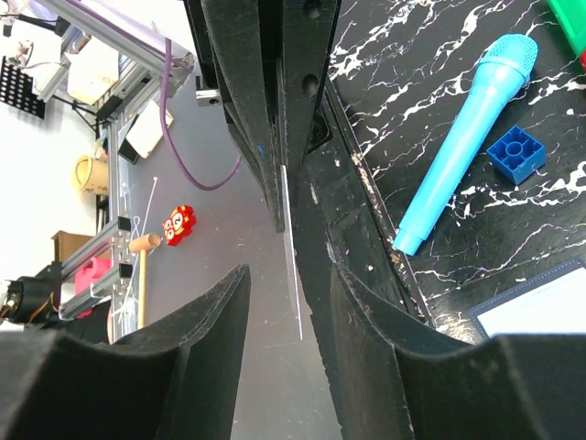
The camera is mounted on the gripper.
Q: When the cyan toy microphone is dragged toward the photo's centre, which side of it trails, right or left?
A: Right
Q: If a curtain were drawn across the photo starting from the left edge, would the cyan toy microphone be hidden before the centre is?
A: No
